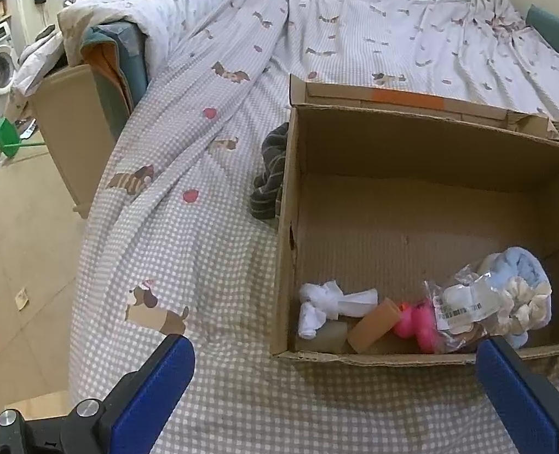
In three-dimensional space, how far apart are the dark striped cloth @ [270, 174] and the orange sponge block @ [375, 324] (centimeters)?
It comes to 20.1 cm.
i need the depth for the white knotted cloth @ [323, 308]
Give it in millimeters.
267 mm or so.
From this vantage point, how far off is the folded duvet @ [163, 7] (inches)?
I'd say 20.8 in.
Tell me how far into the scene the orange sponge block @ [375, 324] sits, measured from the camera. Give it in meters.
It's roughly 0.268 m from the lens.
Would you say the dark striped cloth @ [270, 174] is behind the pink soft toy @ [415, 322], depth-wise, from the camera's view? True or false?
true
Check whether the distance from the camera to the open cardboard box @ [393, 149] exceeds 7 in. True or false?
true
